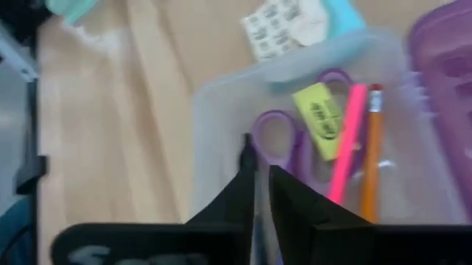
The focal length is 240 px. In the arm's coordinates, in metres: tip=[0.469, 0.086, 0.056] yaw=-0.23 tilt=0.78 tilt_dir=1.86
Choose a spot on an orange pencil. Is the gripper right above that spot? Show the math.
Orange pencil: at (369, 199)
Spot straight below the gripper: (292, 184)
Gap right in the image ~ 0.044 m
Gap up in the image ~ -0.010 m
Image right, in the arm's axes = (cos(yaw), sin(yaw)) = (cos(-0.23), sin(-0.23)) = (0.974, -0.228)
Image up, in the arm's axes = (-sin(yaw), cos(yaw)) = (0.228, 0.974)
Move = gap right * image right + gap up * image up = 0.044 * (0.974, -0.228) + (-0.010) * (0.228, 0.974) = (0.041, -0.020) m
New position = tip + move = (0.469, 0.086) + (0.041, -0.020) = (0.510, 0.066) m
Distance to move = sqrt(0.041**2 + (-0.020)**2) = 0.046 m
Lined up (within 0.02 m)? 0.046 >= 0.02, so no
